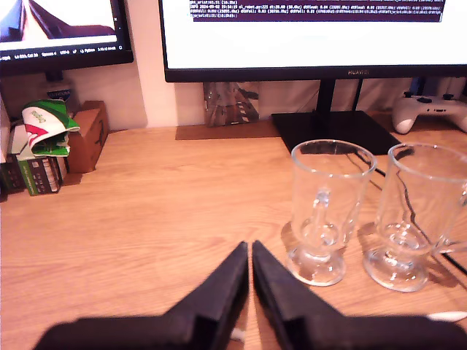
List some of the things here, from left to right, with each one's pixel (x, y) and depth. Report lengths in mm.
black computer monitor: [36, 36]; 419 mm
green black small box: [44, 174]; 382 mm
green white snack wrapper: [47, 124]; 380 mm
brown cardboard box: [86, 145]; 423 mm
black computer monitor: [328, 41]; 458 mm
clear glass mug: [331, 177]; 224 mm
white game controller: [406, 109]; 580 mm
black cable: [422, 82]; 660 mm
clear glass mug: [424, 192]; 238 mm

